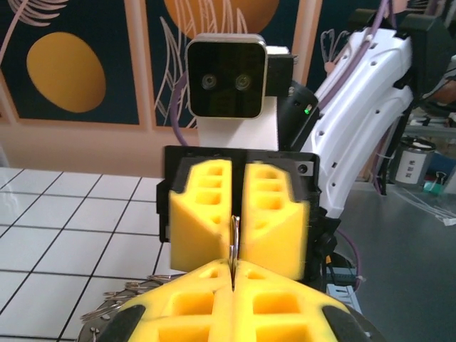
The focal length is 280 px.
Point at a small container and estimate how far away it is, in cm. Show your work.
Position in the image: (410, 163)
Edges: (403, 187), (419, 138)
Size in pixels = sqrt((419 - 403)^2 + (187 - 138)^2) = 52 px
True size ≈ 12.7 cm
Depth = focal length * true size / size in pixels = 280 * 12.7 / 52 = 68.4 cm
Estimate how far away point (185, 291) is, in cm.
7.2
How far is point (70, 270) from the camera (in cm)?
46.6
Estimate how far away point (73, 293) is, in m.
0.431
